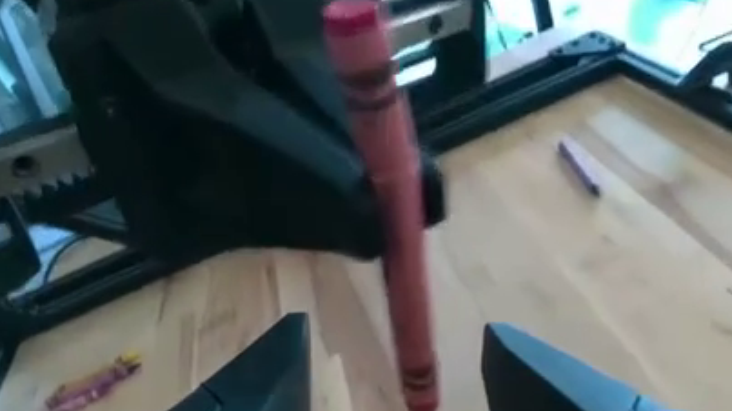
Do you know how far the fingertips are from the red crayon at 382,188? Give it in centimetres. 3.2
